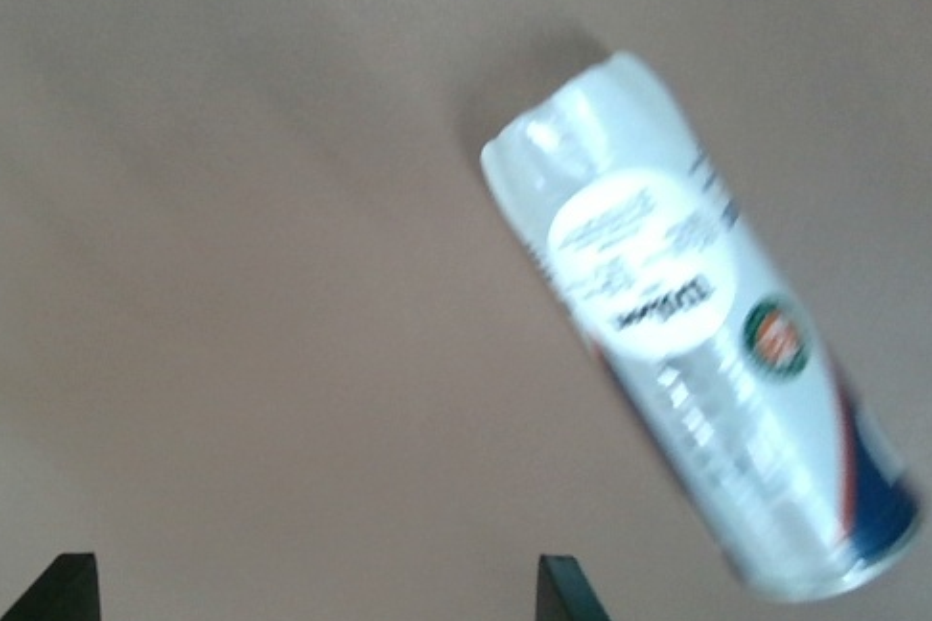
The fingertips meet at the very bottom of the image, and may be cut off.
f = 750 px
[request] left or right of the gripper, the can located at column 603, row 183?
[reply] right
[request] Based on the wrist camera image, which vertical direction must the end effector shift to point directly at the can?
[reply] up
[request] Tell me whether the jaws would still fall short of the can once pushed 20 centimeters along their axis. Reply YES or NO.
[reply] NO
